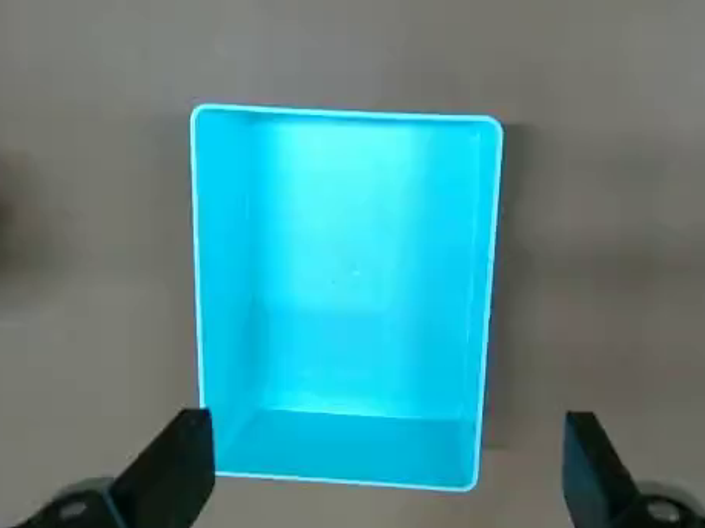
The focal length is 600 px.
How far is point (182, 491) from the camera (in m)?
0.123
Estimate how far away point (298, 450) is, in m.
0.556
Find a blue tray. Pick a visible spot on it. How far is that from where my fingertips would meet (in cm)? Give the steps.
Where the fingertips would meet: pixel (391, 421), depth ≈ 15.6 cm
Blue tray: pixel (341, 298), depth ≈ 58.9 cm
Ahead = object depth − fingertip depth = 58.9 − 15.6 = 43.3 cm
Right of the fingertips ≈ -7.2 cm
Down from the fingertips ≈ 1.9 cm
Distance = √(ahead² + right² + down²) = √(43.3² + (-7.2)² + 1.9²) = 43.9 cm
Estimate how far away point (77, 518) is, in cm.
9.4
